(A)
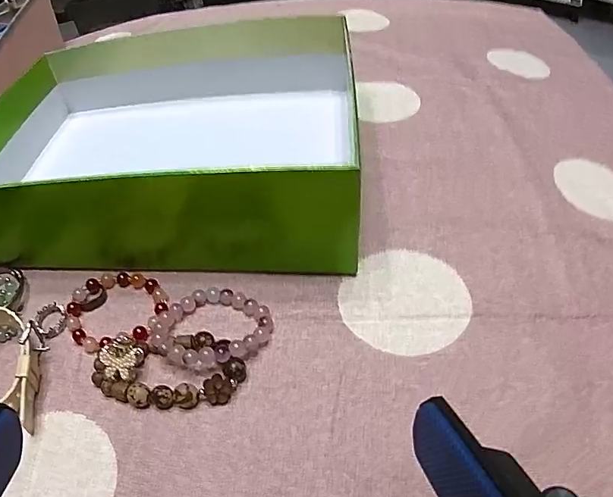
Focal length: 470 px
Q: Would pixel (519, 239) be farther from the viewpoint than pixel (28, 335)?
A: Yes
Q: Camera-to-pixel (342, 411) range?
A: Approx. 203 millimeters
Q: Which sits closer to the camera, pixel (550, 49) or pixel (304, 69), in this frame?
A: Pixel (304, 69)
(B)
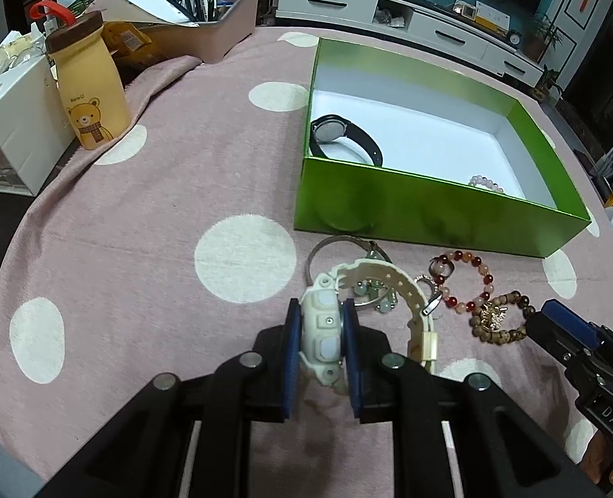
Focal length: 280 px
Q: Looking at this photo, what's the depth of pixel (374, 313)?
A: Approx. 185 millimeters
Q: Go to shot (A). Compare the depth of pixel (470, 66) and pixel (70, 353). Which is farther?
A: Pixel (470, 66)
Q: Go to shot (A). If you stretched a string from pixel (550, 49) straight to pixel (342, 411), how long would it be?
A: Approx. 486 millimeters
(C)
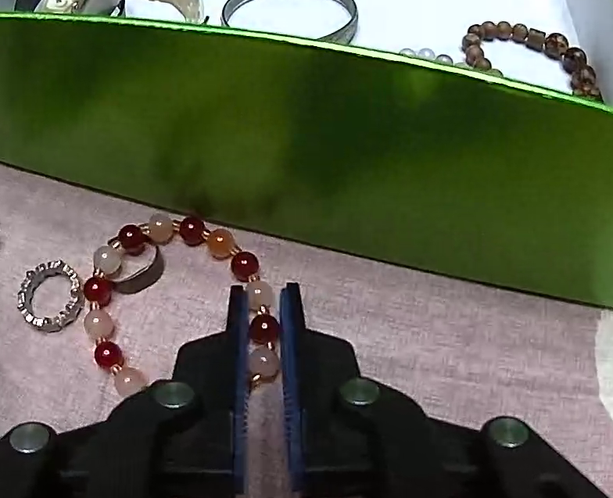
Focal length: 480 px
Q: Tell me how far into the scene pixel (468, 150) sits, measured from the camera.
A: Approx. 90 millimeters
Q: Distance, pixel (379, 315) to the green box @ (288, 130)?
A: Approx. 60 millimeters
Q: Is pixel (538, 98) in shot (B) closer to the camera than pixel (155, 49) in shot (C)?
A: No
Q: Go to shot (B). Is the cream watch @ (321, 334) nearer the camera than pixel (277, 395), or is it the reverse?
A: Pixel (277, 395)
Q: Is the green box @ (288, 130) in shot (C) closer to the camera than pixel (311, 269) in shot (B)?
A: Yes
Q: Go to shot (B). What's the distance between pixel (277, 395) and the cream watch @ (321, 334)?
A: Approx. 35 millimeters
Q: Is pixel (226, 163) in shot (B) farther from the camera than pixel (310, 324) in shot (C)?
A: Yes
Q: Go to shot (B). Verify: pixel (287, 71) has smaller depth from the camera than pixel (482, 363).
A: No
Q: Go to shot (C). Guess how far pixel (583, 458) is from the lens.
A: Approx. 110 millimeters
